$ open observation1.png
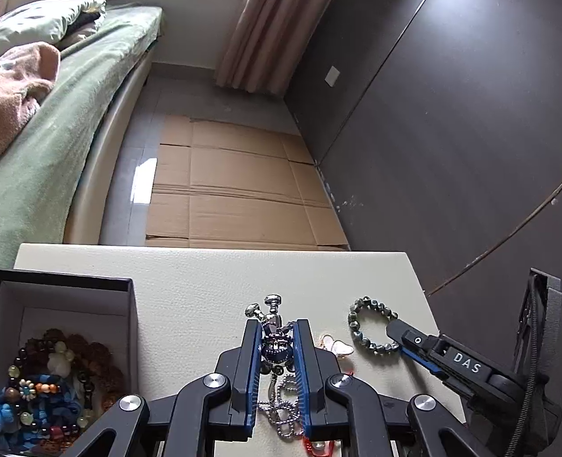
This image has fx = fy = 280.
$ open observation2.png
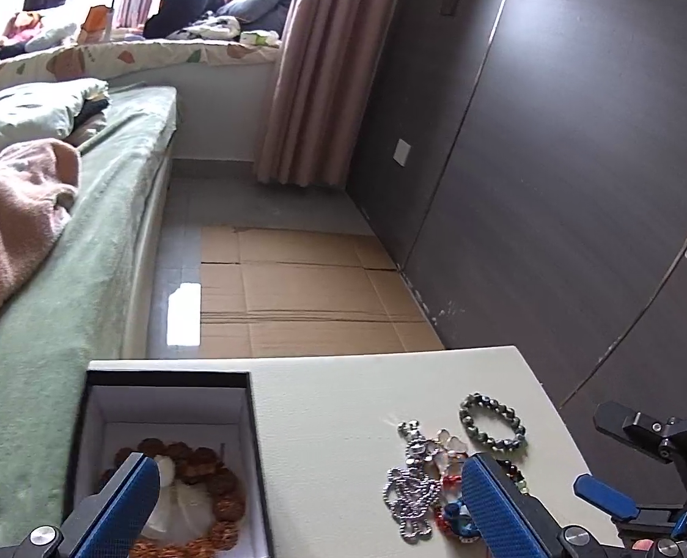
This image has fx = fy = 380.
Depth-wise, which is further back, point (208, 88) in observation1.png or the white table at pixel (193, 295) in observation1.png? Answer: Point (208, 88) in observation1.png.
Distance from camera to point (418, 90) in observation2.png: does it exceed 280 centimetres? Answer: No.
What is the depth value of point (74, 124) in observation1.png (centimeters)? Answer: ~30.5 centimetres.
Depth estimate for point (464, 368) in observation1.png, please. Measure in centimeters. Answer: ~13.0 centimetres.
